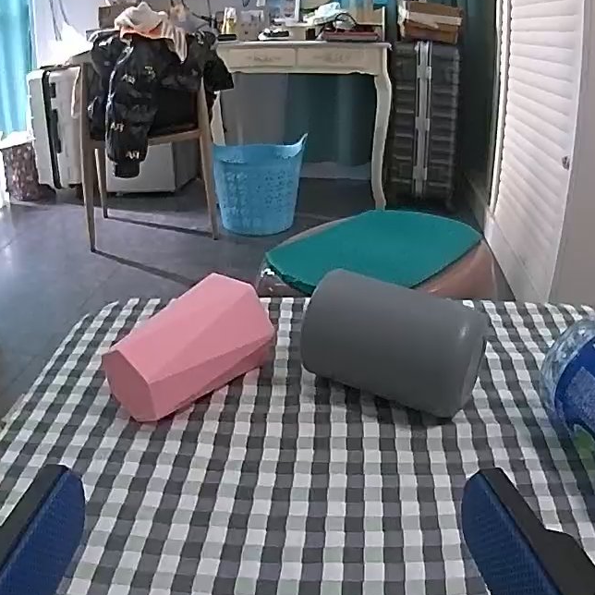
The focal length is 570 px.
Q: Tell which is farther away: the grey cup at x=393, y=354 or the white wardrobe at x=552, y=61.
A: The white wardrobe, by depth.
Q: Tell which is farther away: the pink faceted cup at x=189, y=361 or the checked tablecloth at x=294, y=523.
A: The pink faceted cup, by depth.
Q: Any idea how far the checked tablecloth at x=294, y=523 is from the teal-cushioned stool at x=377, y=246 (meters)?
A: Around 0.496 meters, point to point.
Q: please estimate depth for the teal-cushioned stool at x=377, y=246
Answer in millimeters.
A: That's 708 millimeters.
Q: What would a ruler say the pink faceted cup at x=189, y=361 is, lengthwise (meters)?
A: Roughly 0.109 meters.
